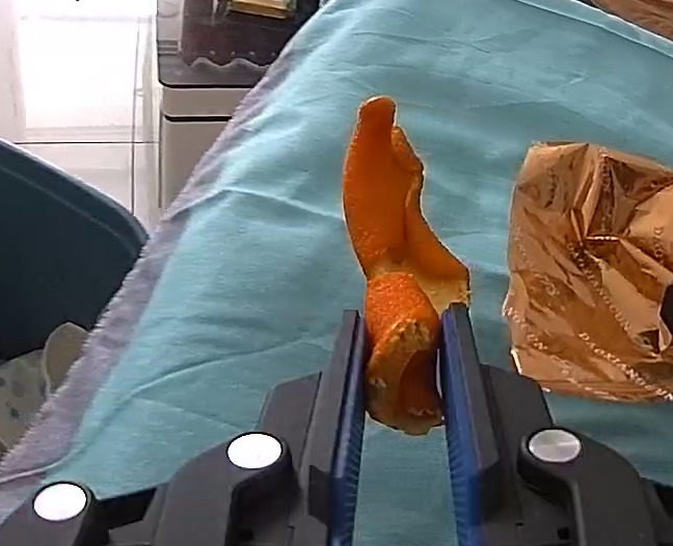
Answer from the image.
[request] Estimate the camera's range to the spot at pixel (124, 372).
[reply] 175 mm
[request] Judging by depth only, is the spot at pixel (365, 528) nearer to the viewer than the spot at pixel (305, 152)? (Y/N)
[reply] Y
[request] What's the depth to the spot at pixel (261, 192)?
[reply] 224 mm
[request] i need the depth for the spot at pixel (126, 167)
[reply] 1226 mm
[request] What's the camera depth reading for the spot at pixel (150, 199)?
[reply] 1183 mm
